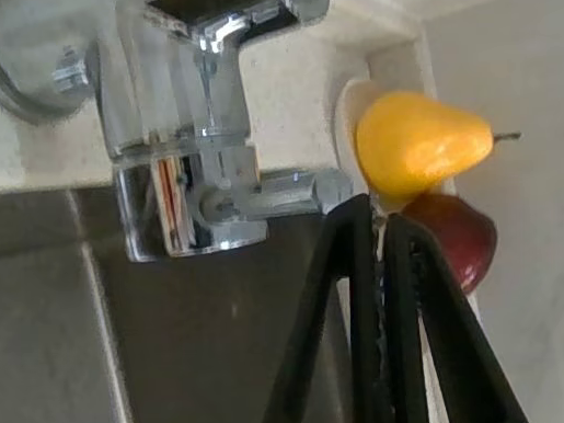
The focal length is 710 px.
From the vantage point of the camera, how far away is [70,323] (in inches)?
21.39

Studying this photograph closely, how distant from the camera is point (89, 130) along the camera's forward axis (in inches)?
11.35

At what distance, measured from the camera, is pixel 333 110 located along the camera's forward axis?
1.702 ft

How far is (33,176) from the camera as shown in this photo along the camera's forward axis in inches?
10.20

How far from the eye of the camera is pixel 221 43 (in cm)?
24.2

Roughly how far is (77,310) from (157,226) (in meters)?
0.34

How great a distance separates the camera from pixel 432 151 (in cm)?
52.4

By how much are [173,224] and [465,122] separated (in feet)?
1.13

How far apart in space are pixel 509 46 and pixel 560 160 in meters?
0.10

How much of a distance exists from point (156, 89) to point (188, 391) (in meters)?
0.37

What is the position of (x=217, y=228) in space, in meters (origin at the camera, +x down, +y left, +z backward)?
(0.006, 0.022, -0.242)

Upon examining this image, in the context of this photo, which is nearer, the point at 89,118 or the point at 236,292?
the point at 89,118

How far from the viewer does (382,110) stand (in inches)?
21.19

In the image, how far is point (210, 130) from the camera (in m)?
0.24

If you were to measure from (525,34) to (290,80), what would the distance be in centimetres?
21.5

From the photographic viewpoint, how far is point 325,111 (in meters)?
0.51

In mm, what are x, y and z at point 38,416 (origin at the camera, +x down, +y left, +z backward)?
(146, 173, -500)

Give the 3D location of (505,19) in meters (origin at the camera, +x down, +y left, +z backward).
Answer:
(-0.152, -0.177, -0.566)

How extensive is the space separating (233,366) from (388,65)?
276 millimetres
